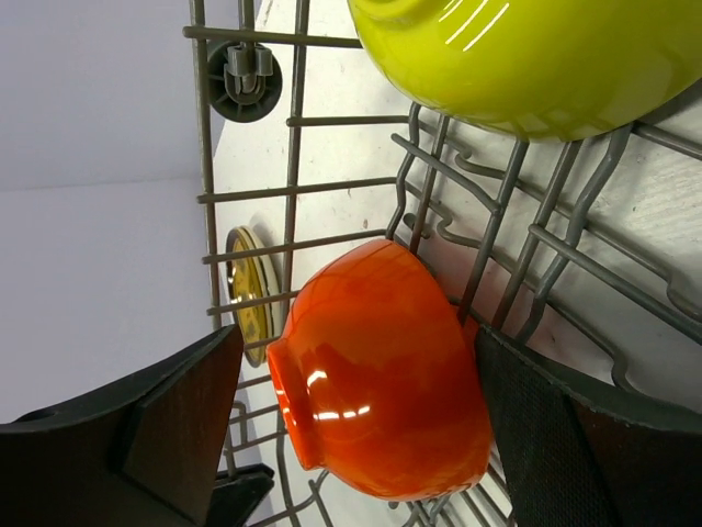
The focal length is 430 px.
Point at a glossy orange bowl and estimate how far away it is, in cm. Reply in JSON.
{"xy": [371, 361], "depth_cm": 13.1}
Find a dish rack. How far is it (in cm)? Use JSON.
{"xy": [466, 175], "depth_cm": 16.3}
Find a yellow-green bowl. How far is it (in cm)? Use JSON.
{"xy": [564, 70], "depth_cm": 8.1}
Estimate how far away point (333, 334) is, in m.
0.137
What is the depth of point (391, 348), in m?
0.133
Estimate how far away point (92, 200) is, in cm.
73.2
